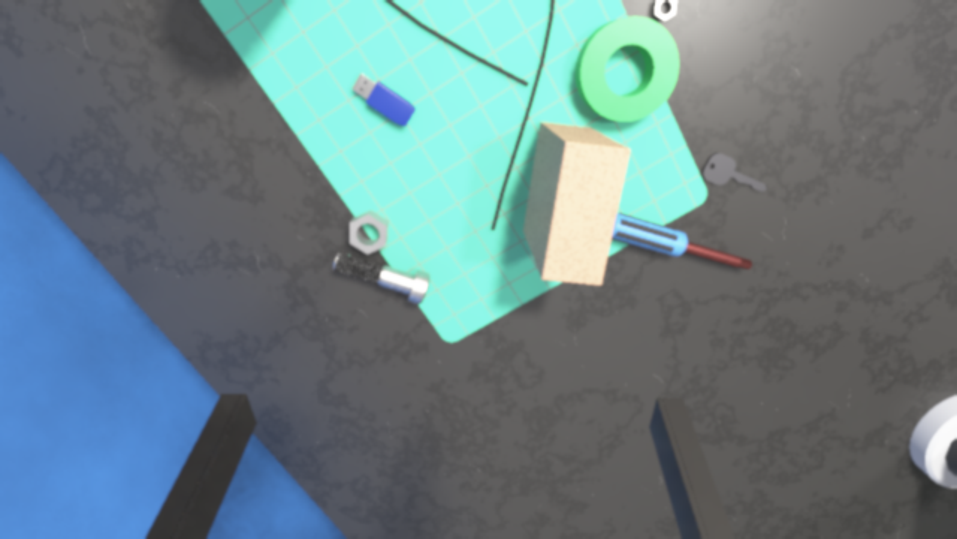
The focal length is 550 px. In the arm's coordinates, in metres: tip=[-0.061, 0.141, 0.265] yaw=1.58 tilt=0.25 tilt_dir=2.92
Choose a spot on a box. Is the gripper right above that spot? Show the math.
Box: pixel (573, 201)
Going straight down, the gripper lands at: (454, 185)
Gap right in the picture ~ 0.066 m
Gap up in the picture ~ 0.012 m, after correcting for the viewing angle (in raw pixels, the point is below the landing spot)
Picture right, in the arm's axes = (cos(yaw), sin(yaw)) = (cos(1.58), sin(1.58)) = (-0.009, 1.000)
Picture up, in the arm's axes = (-sin(yaw), cos(yaw)) = (-1.000, -0.009)
Move = gap right * picture right + gap up * picture up = 0.066 * (-0.009, 1.000) + 0.012 * (-1.000, -0.009) = (-0.013, 0.066) m
Target = tip + move = (-0.061, 0.141) + (-0.013, 0.066) = (-0.074, 0.207) m
Length of the move = sqrt((-0.013)**2 + 0.066**2) = 0.067 m
Lined up (within 0.02 m)? 0.067 >= 0.02, so no
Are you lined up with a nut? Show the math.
Nut: pixel (361, 240)
Going straight down, the gripper lands at: (454, 185)
Gap right in the picture ~ -0.067 m
Gap up in the picture ~ -0.036 m
Picture right, in the arm's axes = (cos(yaw), sin(yaw)) = (cos(1.58), sin(1.58)) = (-0.009, 1.000)
Picture up, in the arm's axes = (-sin(yaw), cos(yaw)) = (-1.000, -0.009)
Move = gap right * picture right + gap up * picture up = -0.067 * (-0.009, 1.000) + (-0.036) * (-1.000, -0.009) = (0.037, -0.067) m
Target = tip + move = (-0.061, 0.141) + (0.037, -0.067) = (-0.024, 0.074) m
Length of the move = sqrt(0.037**2 + (-0.067)**2) = 0.077 m
Lined up (within 0.02 m)? 0.077 >= 0.02, so no
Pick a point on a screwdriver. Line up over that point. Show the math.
Screwdriver: pixel (667, 240)
Going straight down, the gripper lands at: (454, 185)
Gap right in the picture ~ 0.153 m
Gap up in the picture ~ -0.036 m
Picture right, in the arm's axes = (cos(yaw), sin(yaw)) = (cos(1.58), sin(1.58)) = (-0.009, 1.000)
Picture up, in the arm's axes = (-sin(yaw), cos(yaw)) = (-1.000, -0.009)
Move = gap right * picture right + gap up * picture up = 0.153 * (-0.009, 1.000) + (-0.036) * (-1.000, -0.009) = (0.035, 0.153) m
Target = tip + move = (-0.061, 0.141) + (0.035, 0.153) = (-0.026, 0.294) m
Length of the move = sqrt(0.035**2 + 0.153**2) = 0.157 m
Already lined up (within 0.02 m)? 0.157 >= 0.02, so no
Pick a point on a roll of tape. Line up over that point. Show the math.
Roll of tape: pixel (652, 80)
Going straight down, the gripper lands at: (454, 185)
Gap right in the picture ~ 0.129 m
Gap up in the picture ~ 0.073 m
Picture right, in the arm's axes = (cos(yaw), sin(yaw)) = (cos(1.58), sin(1.58)) = (-0.009, 1.000)
Picture up, in the arm's axes = (-sin(yaw), cos(yaw)) = (-1.000, -0.009)
Move = gap right * picture right + gap up * picture up = 0.129 * (-0.009, 1.000) + 0.073 * (-1.000, -0.009) = (-0.074, 0.128) m
Target = tip + move = (-0.061, 0.141) + (-0.074, 0.128) = (-0.135, 0.269) m
Length of the move = sqrt((-0.074)**2 + 0.128**2) = 0.148 m
Already lined up (within 0.02 m)? 0.148 >= 0.02, so no
